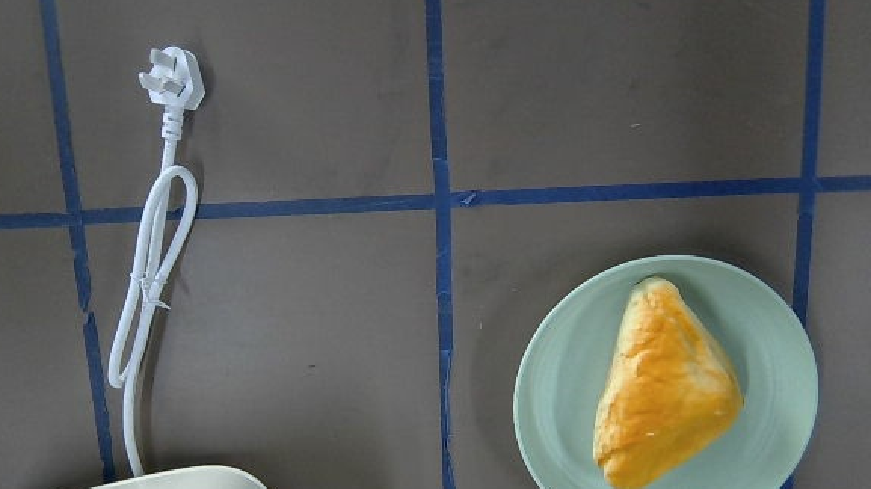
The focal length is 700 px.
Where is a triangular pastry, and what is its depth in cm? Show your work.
Position in the image: (672, 399)
Edges: (595, 422), (711, 335)
Size in pixels = √((711 − 595)² + (422 − 335)²) = 145 px
True size ≈ 9.1 cm
Depth = focal length × true size / size in pixels = 700 × 9.1 / 145 = 43.9 cm
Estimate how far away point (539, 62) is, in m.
0.438
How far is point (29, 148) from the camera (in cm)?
45.6
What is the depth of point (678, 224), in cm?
45.7
